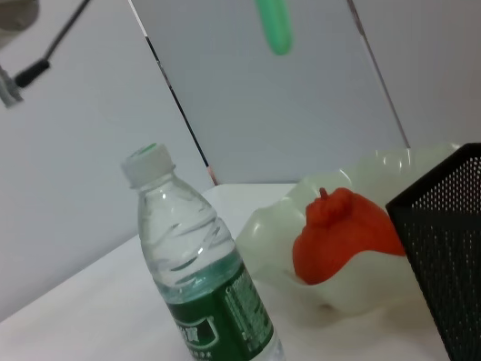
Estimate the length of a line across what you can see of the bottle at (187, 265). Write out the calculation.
Physical size ~ 5.9 cm
Endpoints: (154, 281), (235, 244)
Size in pixels = sqrt((235 - 154)**2 + (281 - 244)**2) = 89 px
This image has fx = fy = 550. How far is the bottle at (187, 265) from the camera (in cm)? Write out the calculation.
Distance = focal length * physical size / size in pixels = 550 * 5.9 / 89 = 36.5 cm
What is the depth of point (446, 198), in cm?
31.1
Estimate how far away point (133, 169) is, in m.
0.351
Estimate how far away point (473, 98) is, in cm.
50.0
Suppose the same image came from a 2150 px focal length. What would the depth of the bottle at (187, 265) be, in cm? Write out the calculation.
Distance = focal length * physical size / size in pixels = 2150 * 5.9 / 89 = 142.5 cm
